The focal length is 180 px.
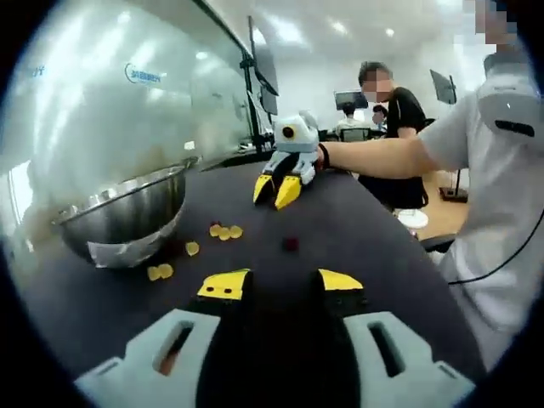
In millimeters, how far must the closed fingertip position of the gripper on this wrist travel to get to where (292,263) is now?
37

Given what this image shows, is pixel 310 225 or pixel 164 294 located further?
pixel 310 225

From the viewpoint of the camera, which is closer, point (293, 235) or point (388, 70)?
point (293, 235)

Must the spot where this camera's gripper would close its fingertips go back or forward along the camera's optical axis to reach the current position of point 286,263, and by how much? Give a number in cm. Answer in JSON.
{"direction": "forward", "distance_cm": 3.2}

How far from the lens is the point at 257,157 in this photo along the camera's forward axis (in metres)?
1.262

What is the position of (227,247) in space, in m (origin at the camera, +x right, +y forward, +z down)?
(-0.056, 0.193, 0.054)

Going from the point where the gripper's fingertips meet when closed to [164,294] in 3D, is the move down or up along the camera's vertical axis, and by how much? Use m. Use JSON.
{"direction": "down", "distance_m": 0.038}

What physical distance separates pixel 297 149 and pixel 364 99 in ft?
11.069

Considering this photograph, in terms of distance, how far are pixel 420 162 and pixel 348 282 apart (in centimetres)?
37.5

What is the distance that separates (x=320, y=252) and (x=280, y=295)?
0.062m

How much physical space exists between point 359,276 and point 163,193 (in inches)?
7.28

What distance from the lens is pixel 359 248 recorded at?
0.513ft

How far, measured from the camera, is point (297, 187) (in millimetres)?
286

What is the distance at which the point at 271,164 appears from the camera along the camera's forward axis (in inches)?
13.06

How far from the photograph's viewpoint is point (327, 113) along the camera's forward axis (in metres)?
3.267

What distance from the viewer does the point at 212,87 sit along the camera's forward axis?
125.5 cm

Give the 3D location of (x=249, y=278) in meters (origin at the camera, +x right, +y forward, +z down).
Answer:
(-0.017, 0.105, 0.050)

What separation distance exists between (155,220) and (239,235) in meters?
0.104

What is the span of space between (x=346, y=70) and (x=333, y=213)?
3.995 m

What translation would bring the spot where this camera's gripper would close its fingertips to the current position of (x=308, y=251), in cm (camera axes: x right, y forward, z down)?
(3.3, 4.6, 0.0)

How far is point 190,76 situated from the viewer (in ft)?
3.036

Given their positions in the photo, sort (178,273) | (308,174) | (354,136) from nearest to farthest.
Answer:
(178,273) < (308,174) < (354,136)

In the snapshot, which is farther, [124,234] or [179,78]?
[179,78]

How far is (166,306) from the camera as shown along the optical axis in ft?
0.369

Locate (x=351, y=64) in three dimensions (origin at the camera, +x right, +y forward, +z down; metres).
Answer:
(1.563, 2.741, -2.841)

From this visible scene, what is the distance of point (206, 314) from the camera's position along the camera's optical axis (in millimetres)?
61

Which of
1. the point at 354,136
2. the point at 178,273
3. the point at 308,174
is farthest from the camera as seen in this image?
the point at 354,136
